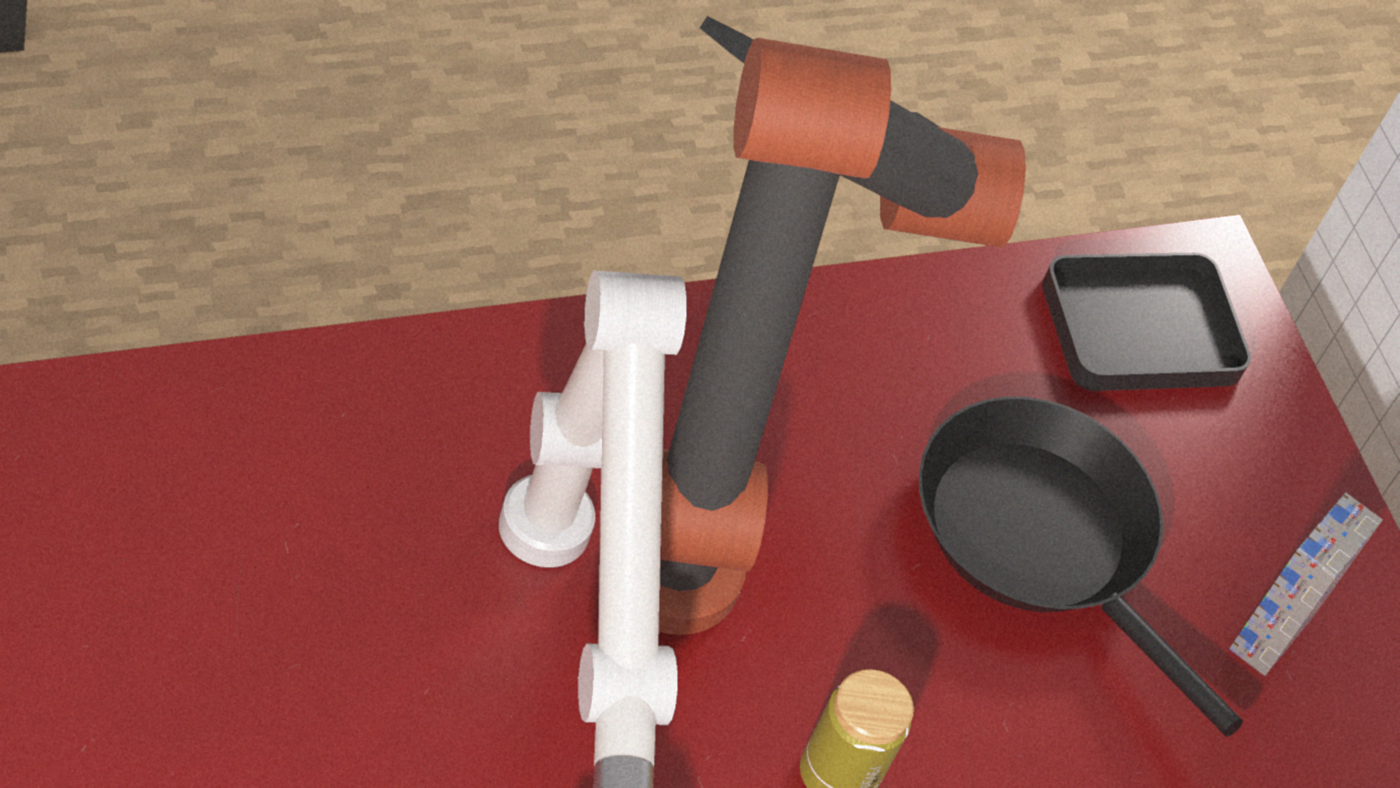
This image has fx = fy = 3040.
Operator: So how far away from us is pixel (1299, 495) in this picture? In centimetres, please. Roughly is fine. Spell it out.
Robot: two hundred ninety-nine centimetres
Operator: How far is the jar near (858, 732) from the tray near (1145, 321)? In centimetres, please. Roughly is fine. Spell it out.
Robot: seventy centimetres
Operator: Give me the range from the camera to the tray near (1145, 321). In centimetres, please. Roughly is fine. Spell it out.
Robot: three hundred seven centimetres
Operator: How far away from the viewer does the box near (1305, 583) sit? In centimetres, please. Roughly is fine. Spell it out.
Robot: two hundred seventy-four centimetres
